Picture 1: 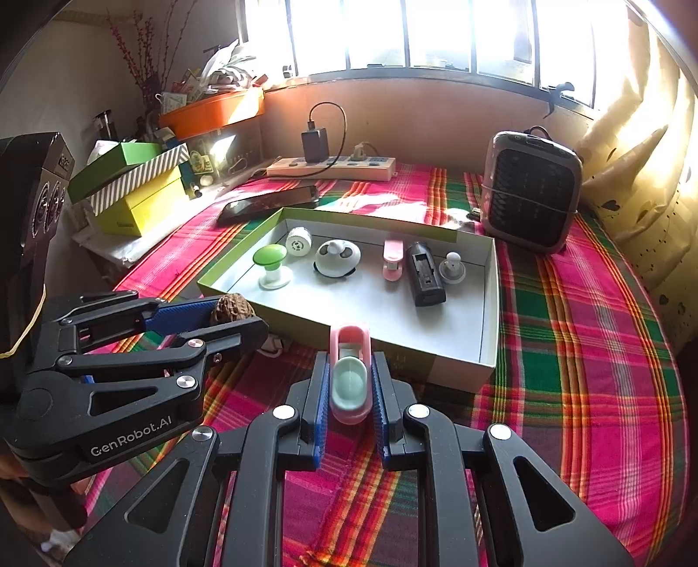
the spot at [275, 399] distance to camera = 173 mm
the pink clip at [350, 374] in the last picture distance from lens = 104 mm
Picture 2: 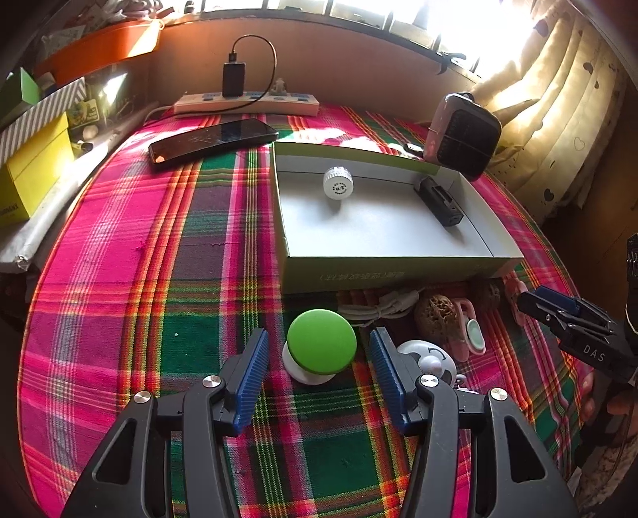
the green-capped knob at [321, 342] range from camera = 111 mm
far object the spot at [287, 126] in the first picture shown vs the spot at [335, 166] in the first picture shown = the spot at [287, 126] in the first picture shown
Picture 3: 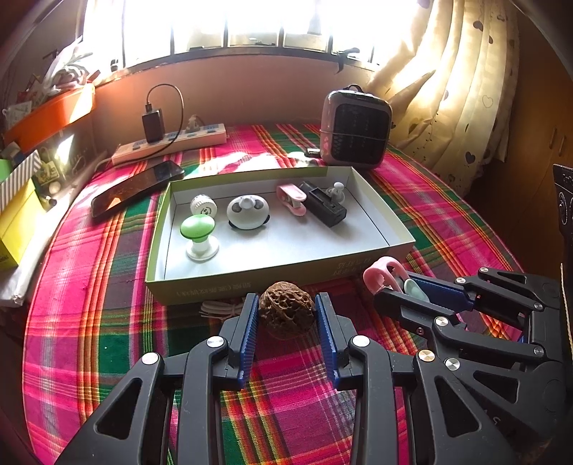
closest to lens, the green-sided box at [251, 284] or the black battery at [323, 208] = the green-sided box
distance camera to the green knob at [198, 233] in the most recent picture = 182 mm
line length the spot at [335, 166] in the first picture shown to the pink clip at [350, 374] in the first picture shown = 441 mm
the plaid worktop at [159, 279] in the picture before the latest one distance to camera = 142 mm
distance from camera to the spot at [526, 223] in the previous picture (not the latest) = 338 mm
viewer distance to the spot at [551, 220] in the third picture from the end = 226 mm
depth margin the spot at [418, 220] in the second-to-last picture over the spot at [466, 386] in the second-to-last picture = 97 mm
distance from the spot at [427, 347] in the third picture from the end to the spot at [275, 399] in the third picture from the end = 117 mm
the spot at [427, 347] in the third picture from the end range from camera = 192 mm
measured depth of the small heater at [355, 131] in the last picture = 305 mm
